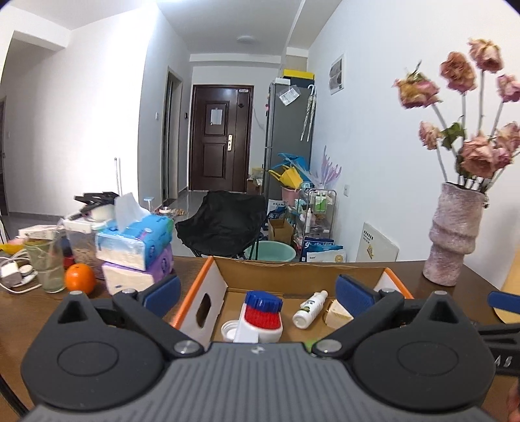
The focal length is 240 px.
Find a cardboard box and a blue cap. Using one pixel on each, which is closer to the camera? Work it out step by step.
Cardboard box: at (280, 230), depth ≈ 224.9 cm
Blue cap: at (260, 301), depth ≈ 30.9 cm
Compare the depths: 30.9 < 224.9
Answer: blue cap
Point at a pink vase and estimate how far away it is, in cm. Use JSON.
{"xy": [457, 217], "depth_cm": 40.9}
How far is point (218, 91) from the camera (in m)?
4.177
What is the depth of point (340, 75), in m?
1.805
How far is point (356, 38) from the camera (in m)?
1.436
